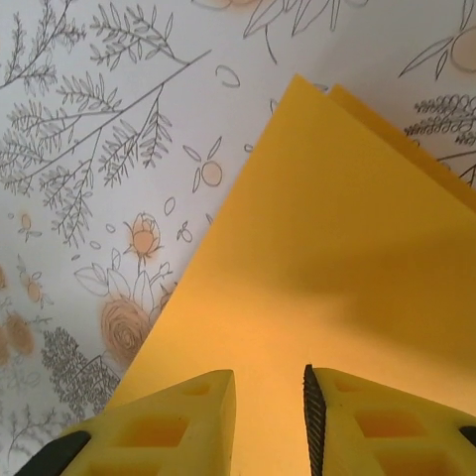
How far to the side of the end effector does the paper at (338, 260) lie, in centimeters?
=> 2.0 to the right
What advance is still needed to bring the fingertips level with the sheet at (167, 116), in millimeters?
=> 83
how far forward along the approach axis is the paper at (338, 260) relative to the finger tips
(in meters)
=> 0.031
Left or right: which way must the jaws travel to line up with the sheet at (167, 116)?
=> left
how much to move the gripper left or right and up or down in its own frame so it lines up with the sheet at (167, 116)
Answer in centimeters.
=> 3.9 to the left, 5.1 up
